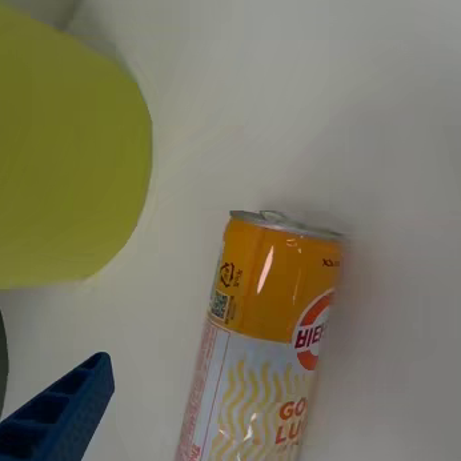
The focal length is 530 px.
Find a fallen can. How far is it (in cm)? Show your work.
Location: (261, 384)
Endpoints: (196, 365), (311, 391)
Apparent span = √((311 − 196)² + (391 − 365)²) = 118 px
True span ≈ 5.0 cm
Distance = focal length × true span / apparent span = 530 × 5.0 / 118 = 22.5 cm
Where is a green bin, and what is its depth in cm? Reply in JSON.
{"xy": [55, 157], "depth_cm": 26.6}
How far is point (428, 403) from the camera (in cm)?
21.7
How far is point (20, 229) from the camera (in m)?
0.264
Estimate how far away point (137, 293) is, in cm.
31.7
